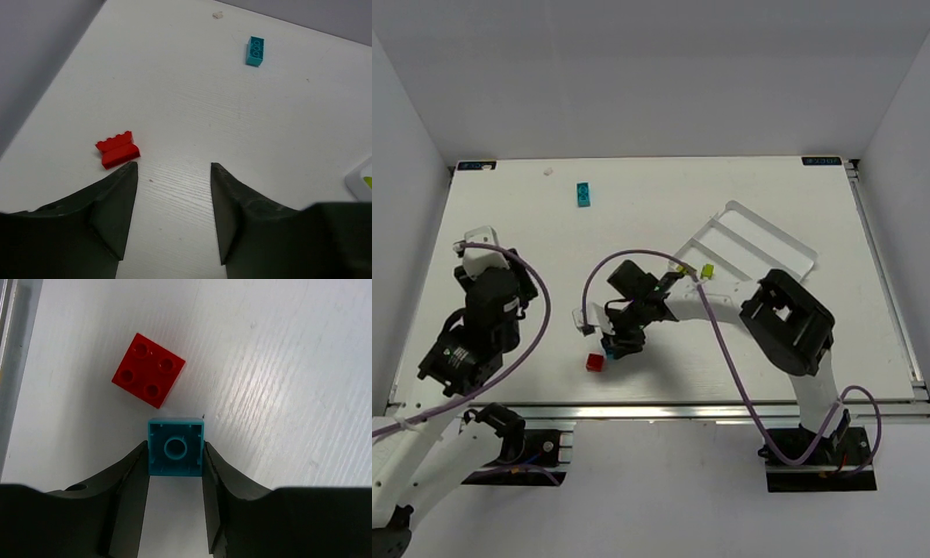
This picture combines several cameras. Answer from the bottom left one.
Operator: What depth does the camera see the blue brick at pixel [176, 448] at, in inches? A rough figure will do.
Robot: Roughly 5 inches.
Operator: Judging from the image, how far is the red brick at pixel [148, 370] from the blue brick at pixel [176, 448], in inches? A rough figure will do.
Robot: Roughly 2 inches.
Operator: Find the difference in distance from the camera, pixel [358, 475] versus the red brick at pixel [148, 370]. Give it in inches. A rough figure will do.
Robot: Roughly 1 inch.
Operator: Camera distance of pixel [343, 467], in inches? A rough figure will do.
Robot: Roughly 6 inches.
